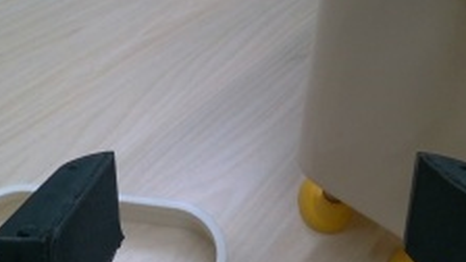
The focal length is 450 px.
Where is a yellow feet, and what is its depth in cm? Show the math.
Pixel: (325, 215)
Edges: (297, 195), (343, 227)
Size in pixels = sqrt((343 - 297)**2 + (227 - 195)**2) = 56 px
Real size ~ 3.9 cm
Distance = focal length * real size / size in pixels = 450 * 3.9 / 56 = 31.3 cm
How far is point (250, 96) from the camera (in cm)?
40.4
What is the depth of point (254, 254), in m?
0.307
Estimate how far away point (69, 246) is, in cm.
7.4
